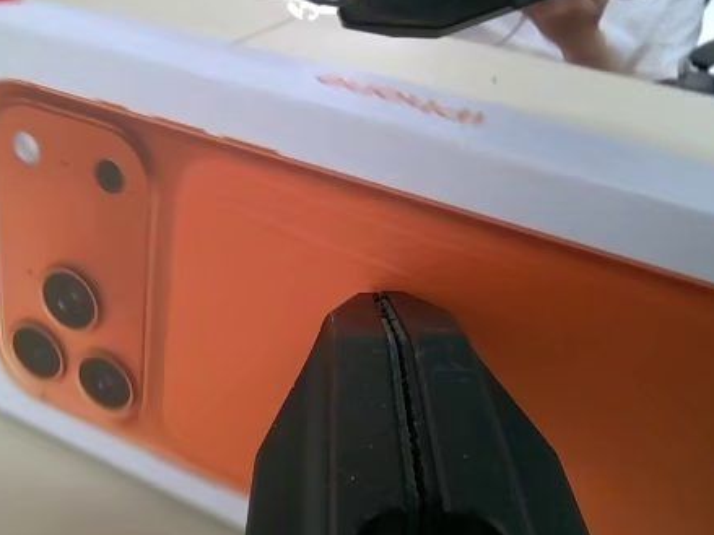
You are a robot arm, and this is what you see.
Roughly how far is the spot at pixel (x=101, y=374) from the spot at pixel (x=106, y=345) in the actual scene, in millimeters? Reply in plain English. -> The real-world distance between the spot at pixel (x=101, y=374) and the spot at pixel (x=106, y=345) is approximately 9 millimeters.
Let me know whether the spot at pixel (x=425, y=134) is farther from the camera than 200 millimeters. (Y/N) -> N
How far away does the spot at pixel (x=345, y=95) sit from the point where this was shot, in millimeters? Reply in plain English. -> The spot at pixel (x=345, y=95) appears at a camera distance of 107 millimeters.
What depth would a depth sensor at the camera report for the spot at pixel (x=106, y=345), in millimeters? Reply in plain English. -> The photo places the spot at pixel (x=106, y=345) at a depth of 134 millimeters.
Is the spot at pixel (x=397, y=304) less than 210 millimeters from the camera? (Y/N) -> Y
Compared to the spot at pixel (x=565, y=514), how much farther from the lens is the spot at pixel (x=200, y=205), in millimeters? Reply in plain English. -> The offset in depth of the spot at pixel (x=200, y=205) relative to the spot at pixel (x=565, y=514) is 52 millimeters.
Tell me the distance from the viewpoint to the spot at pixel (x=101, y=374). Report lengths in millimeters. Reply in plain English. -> Measured from the camera, the spot at pixel (x=101, y=374) is 139 millimeters away.
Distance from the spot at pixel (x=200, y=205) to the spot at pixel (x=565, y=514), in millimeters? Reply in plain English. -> The Euclidean distance from the spot at pixel (x=565, y=514) to the spot at pixel (x=200, y=205) measures 78 millimeters.
